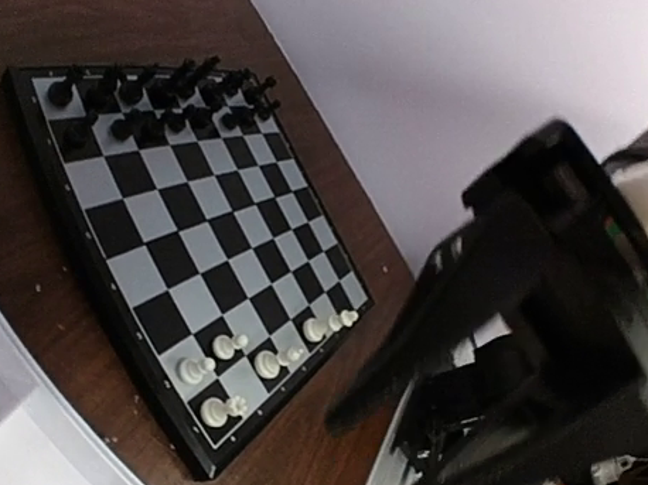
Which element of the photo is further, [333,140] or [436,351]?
[333,140]

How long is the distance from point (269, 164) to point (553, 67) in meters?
0.39

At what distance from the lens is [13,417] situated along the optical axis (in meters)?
0.19

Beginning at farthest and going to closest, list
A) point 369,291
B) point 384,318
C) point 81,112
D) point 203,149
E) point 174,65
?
1. point 384,318
2. point 369,291
3. point 174,65
4. point 203,149
5. point 81,112

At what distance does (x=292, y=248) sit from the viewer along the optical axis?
0.41 meters

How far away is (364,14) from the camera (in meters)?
0.60

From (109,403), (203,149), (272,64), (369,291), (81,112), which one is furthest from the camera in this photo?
(272,64)

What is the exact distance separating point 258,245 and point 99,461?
0.22 meters

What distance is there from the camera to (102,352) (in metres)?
0.25

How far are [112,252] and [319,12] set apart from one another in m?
0.50

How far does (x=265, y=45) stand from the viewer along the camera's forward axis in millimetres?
567

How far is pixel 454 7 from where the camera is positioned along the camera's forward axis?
0.55m

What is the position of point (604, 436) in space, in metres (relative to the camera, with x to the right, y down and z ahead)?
(0.076, 0.053, 0.107)

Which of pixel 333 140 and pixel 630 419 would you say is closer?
pixel 630 419

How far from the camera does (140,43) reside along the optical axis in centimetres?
37.9

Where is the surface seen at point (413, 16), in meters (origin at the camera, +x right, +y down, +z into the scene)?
(0.113, -0.302, 0.577)

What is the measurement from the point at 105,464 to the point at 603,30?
2.146 feet

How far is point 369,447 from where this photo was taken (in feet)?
1.32

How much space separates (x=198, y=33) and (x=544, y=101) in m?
0.42

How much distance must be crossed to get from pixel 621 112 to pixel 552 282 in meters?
0.54

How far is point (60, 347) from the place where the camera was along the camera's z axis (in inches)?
8.95

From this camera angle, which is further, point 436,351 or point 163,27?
point 163,27

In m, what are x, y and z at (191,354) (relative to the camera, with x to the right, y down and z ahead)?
(-0.082, 0.067, 0.280)
